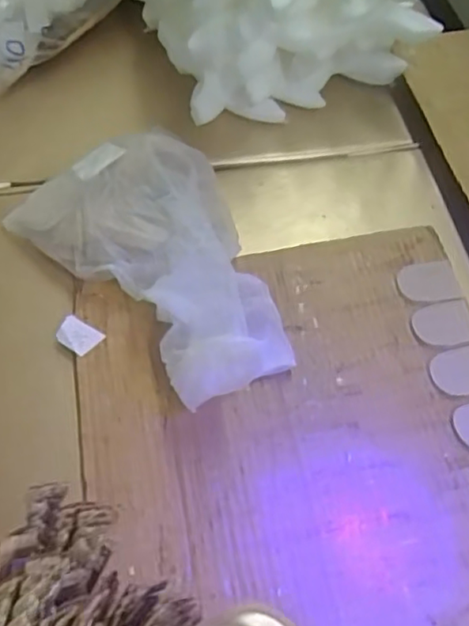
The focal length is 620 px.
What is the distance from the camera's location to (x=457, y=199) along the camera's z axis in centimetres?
51.0

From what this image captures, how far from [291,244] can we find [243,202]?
58mm

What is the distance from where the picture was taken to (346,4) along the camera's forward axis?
1.500 ft

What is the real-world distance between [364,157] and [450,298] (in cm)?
15.3

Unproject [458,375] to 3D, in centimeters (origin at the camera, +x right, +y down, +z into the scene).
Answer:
(15.4, 4.2, 43.7)

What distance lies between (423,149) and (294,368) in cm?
24.9

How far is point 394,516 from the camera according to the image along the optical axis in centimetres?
39.4

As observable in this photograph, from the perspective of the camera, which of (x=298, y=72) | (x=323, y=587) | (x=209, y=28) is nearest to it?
(x=323, y=587)

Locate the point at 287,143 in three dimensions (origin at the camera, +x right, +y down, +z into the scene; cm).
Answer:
(4.7, -15.2, 54.0)

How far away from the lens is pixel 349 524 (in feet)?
1.28

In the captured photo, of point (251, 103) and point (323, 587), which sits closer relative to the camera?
point (323, 587)

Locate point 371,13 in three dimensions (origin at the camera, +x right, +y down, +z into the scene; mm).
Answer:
(114, -248, 491)

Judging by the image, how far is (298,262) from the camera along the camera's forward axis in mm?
468

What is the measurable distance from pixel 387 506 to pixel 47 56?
46.3 cm

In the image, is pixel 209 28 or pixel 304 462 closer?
pixel 304 462

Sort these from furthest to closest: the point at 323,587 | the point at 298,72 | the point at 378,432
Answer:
1. the point at 298,72
2. the point at 378,432
3. the point at 323,587

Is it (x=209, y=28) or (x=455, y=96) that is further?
(x=455, y=96)

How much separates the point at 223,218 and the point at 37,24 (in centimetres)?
24.1

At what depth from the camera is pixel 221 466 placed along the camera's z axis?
15.58 inches

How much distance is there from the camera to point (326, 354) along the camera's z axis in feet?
1.44

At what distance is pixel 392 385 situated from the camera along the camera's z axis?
43.2 centimetres

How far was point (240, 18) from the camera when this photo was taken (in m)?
0.46
